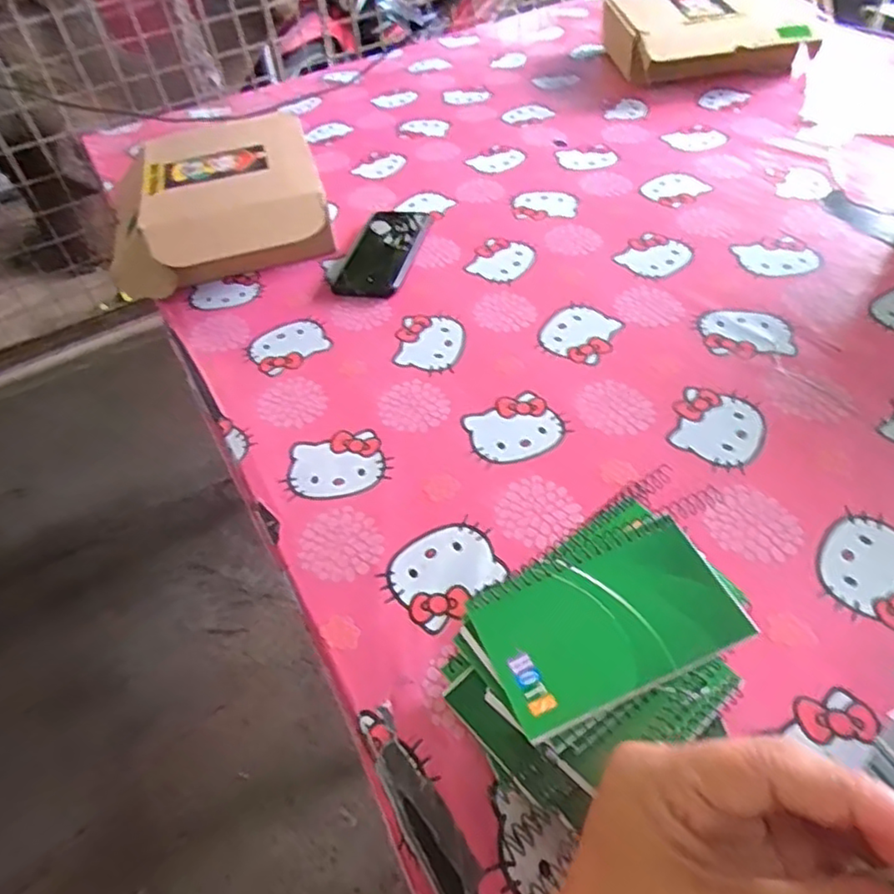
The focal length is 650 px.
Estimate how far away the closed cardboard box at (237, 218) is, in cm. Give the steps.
Opposite edges: (113, 248), (325, 191)
Actual span across the line of sight ≈ 27.3 cm
Apparent span = √((325 − 113)² + (248 − 191)²) = 220 px
Depth = focal length × actual span ÷ apparent span = 650 × 27.3 ÷ 220 = 80.7 cm
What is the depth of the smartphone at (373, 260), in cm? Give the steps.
Opposite edges: (409, 211), (352, 297)
Actual span across the line of sight ≈ 12.1 cm
Apparent span = √((409 − 352)² + (297 − 211)²) = 103 px
Depth = focal length × actual span ÷ apparent span = 650 × 12.1 ÷ 103 = 76.4 cm
